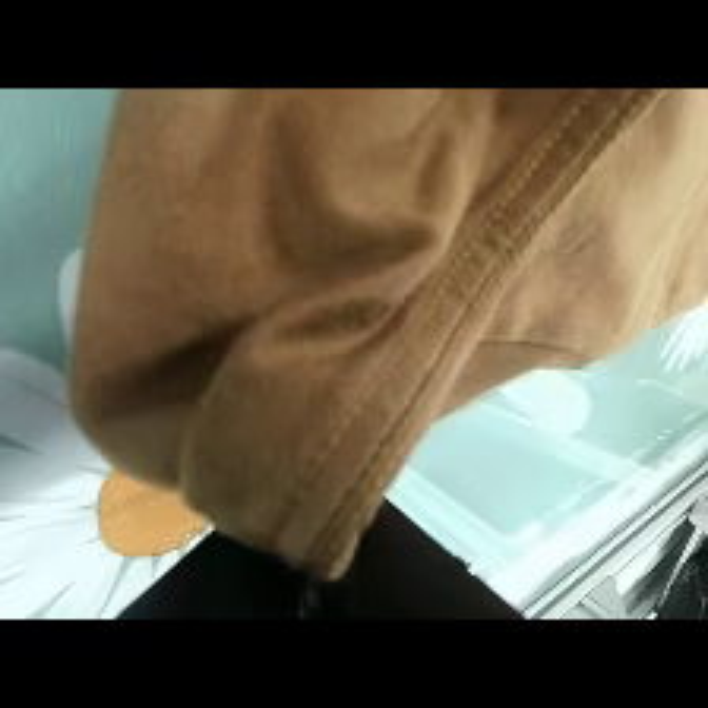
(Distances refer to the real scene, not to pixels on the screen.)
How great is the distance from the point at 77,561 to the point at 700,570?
567 millimetres

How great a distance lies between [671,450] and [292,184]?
404 millimetres

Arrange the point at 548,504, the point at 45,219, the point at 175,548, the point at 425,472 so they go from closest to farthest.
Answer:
the point at 45,219, the point at 175,548, the point at 425,472, the point at 548,504

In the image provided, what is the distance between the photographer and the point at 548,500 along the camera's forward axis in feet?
1.149

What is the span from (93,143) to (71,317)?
0.098ft

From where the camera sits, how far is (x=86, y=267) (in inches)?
5.04

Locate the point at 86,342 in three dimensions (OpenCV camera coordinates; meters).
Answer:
(-0.041, -0.004, 0.129)

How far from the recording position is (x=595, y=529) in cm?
43.0

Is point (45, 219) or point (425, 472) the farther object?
point (425, 472)

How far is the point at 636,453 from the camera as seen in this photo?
1.362 ft

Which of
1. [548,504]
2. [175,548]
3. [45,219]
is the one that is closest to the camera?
[45,219]

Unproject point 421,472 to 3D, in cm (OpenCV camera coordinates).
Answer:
(3.0, 3.5, 24.9)

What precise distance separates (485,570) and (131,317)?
0.252 meters

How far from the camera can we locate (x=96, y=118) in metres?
0.117

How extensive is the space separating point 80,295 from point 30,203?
0.71 inches

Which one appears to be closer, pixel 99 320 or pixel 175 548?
pixel 99 320

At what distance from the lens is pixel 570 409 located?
315 millimetres

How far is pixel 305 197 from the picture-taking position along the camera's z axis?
0.134m

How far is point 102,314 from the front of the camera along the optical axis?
0.419ft

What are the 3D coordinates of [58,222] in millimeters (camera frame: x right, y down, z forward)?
(-43, -23, 121)

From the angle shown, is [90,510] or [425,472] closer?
[90,510]

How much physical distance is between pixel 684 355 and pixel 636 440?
0.051 metres

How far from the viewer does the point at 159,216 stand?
0.407ft
